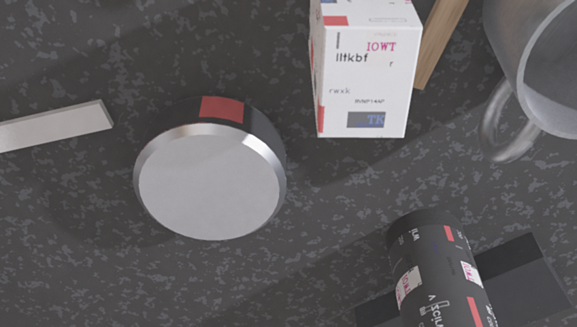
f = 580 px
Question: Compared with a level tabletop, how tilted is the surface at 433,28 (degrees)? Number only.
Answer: 0

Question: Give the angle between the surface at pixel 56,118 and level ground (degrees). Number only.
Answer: 0

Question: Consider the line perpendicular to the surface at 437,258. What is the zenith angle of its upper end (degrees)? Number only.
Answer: 90

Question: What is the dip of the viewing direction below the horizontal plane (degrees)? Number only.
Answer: 52

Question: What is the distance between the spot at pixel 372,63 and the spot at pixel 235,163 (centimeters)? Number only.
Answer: 11.6

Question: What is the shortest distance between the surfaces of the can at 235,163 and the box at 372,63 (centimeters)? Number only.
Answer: 4.7

